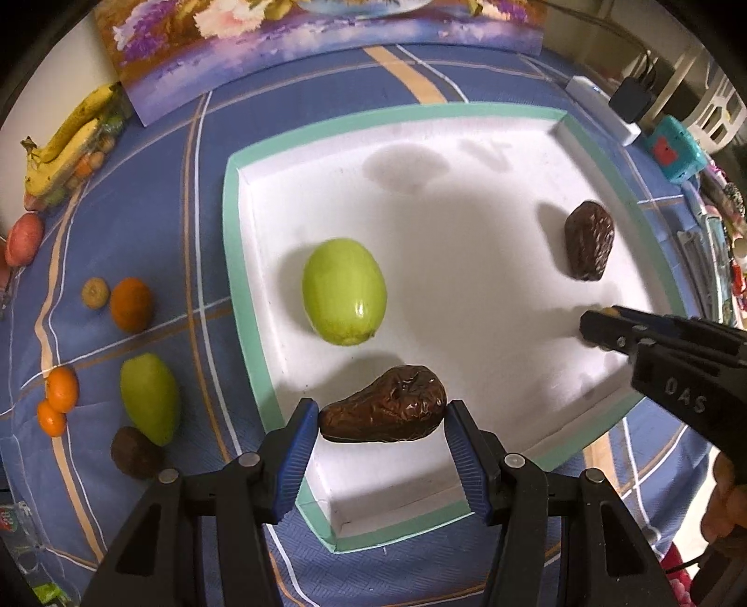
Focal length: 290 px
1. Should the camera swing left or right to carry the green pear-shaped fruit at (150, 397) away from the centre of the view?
Right
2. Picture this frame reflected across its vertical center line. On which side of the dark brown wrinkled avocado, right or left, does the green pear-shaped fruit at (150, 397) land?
Right
